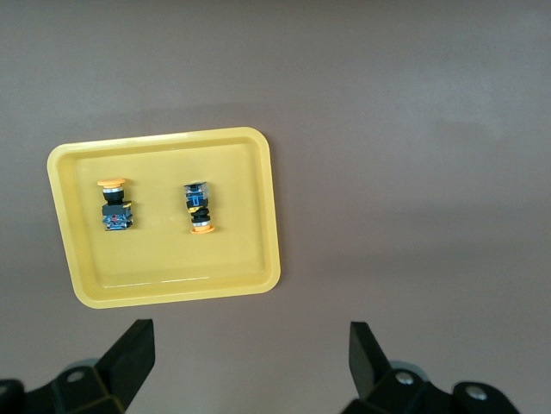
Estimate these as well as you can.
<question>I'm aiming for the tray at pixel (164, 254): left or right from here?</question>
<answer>Left, as far as I can tell.</answer>
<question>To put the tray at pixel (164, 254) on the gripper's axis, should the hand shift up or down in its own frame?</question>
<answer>Go down.</answer>
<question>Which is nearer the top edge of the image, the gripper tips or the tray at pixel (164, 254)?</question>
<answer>The tray at pixel (164, 254) is closer to the top edge than the gripper tips.</answer>
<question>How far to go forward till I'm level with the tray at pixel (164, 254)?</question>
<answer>About 38.8 cm along the axis.</answer>
